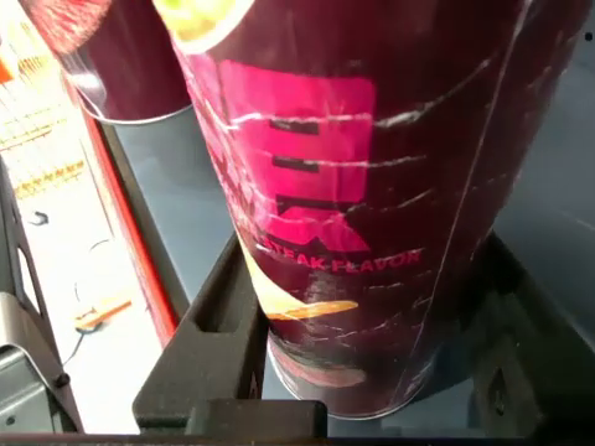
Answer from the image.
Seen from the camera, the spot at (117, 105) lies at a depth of 18.9 cm.
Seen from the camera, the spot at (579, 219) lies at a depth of 20.8 cm.
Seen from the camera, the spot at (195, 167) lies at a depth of 24.0 cm.
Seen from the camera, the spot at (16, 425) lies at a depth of 29.3 cm.
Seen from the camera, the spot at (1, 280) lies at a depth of 34.8 cm.
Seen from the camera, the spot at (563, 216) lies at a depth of 21.1 cm.
